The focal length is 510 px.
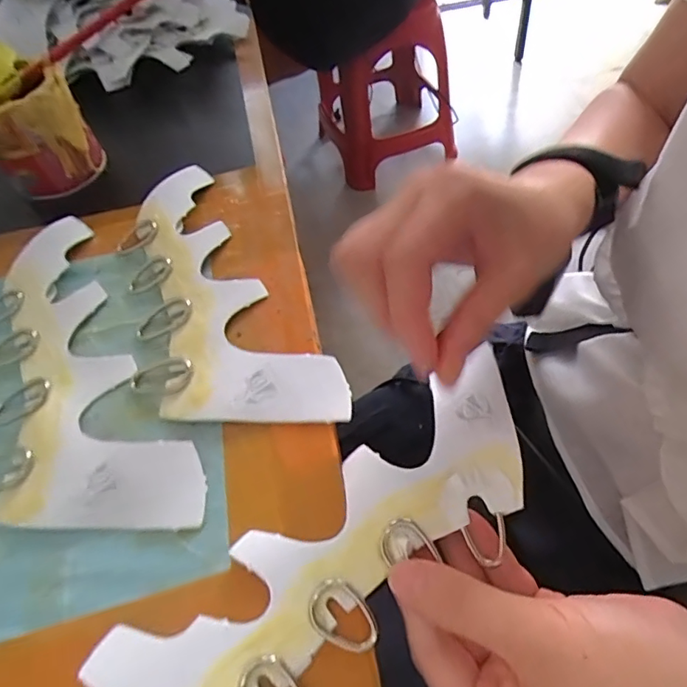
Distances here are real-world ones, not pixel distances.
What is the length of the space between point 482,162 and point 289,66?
69.2 cm

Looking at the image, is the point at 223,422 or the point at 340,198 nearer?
the point at 223,422

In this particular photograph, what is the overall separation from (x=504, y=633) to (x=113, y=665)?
0.482 ft

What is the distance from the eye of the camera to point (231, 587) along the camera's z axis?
0.23 m

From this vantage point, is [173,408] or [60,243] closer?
[173,408]

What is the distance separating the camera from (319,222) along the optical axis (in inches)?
53.83

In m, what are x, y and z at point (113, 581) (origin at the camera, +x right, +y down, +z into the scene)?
(-0.095, 0.098, 0.244)

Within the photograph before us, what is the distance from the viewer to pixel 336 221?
4.487 feet

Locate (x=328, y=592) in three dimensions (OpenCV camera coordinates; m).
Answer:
(-0.005, 0.098, 0.223)

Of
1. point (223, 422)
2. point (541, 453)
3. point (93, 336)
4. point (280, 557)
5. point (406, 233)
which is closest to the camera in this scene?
point (406, 233)

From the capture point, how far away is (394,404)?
19.60 inches

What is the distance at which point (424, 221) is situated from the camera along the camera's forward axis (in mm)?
191

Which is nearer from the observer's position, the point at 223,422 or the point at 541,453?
the point at 223,422

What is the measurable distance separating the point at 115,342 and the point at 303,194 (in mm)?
1187

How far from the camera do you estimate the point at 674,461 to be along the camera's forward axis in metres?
0.28

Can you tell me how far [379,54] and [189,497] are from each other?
121.1 centimetres

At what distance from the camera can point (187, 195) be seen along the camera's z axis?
0.35 meters

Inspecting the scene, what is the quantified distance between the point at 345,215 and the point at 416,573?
125.5 centimetres

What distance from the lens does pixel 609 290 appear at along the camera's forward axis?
1.112 feet

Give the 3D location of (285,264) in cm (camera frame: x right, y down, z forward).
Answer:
(-3.5, -5.0, 31.9)

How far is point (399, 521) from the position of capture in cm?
23.2

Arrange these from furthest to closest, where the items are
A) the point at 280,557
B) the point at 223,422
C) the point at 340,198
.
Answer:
the point at 340,198 → the point at 223,422 → the point at 280,557

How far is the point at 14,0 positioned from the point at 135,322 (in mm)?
316
